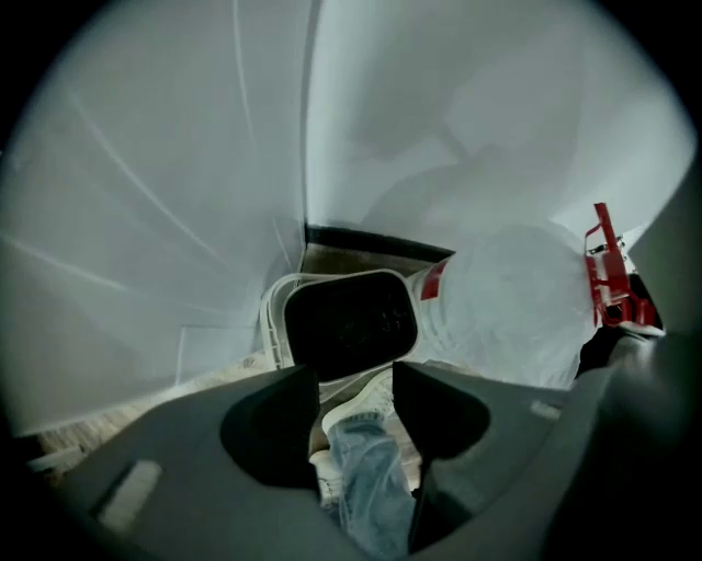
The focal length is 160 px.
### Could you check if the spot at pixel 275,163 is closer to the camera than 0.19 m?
Yes.

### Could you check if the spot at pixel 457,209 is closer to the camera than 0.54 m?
Yes.

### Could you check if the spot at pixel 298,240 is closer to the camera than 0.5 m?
Yes.

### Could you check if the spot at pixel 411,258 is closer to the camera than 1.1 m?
Yes.

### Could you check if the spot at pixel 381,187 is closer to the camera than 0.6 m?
Yes.

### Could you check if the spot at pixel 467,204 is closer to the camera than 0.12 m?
No.

